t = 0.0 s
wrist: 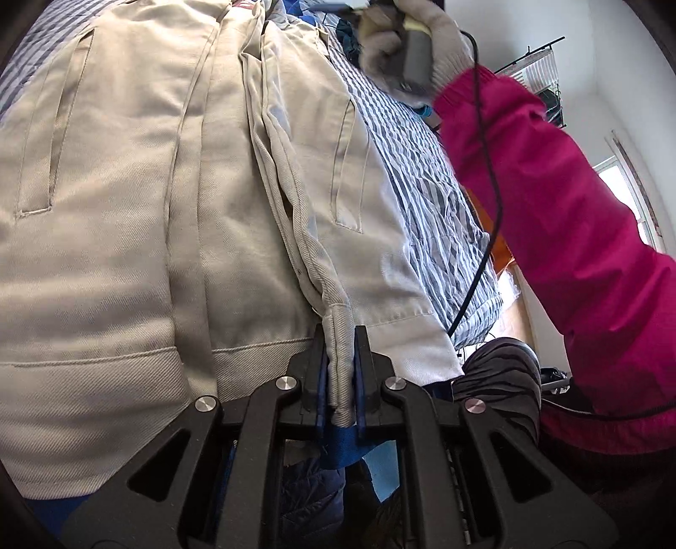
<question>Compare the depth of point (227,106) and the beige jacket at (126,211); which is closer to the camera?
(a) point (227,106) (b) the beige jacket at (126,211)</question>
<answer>(b)</answer>
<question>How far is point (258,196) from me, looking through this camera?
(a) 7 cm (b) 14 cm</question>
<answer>(b)</answer>
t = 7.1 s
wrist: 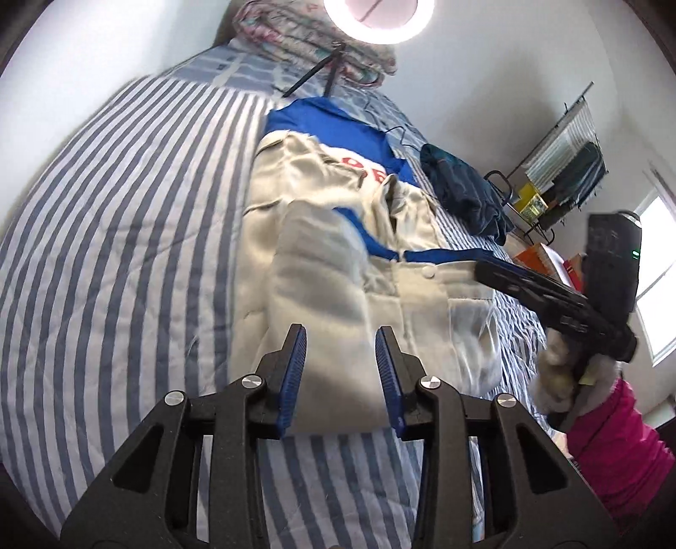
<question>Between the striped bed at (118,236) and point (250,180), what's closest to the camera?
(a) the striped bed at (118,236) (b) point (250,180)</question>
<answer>(a)</answer>
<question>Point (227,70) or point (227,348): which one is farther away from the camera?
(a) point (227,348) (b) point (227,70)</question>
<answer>(b)</answer>
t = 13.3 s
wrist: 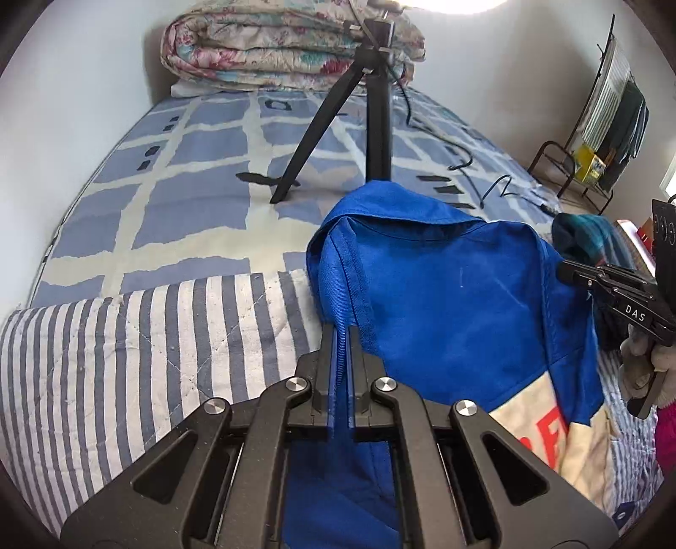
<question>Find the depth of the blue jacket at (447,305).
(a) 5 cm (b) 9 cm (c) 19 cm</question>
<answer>(c)</answer>
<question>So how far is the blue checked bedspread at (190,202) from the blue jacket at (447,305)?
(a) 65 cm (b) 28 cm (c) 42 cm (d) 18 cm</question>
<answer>(b)</answer>
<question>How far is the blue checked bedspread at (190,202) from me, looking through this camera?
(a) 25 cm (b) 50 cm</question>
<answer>(a)</answer>
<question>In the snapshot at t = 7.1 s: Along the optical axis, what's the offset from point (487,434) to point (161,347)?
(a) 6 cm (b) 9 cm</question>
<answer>(b)</answer>
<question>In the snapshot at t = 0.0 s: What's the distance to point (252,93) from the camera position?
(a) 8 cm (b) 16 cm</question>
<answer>(b)</answer>
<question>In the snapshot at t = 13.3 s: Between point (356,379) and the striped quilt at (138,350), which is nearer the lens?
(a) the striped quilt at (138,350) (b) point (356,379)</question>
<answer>(b)</answer>
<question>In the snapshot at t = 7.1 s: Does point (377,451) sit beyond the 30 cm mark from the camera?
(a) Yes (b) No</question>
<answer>(b)</answer>
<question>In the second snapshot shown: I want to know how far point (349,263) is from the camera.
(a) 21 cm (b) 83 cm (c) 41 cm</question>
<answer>(a)</answer>
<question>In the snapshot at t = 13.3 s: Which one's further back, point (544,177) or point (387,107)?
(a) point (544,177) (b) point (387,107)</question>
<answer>(a)</answer>
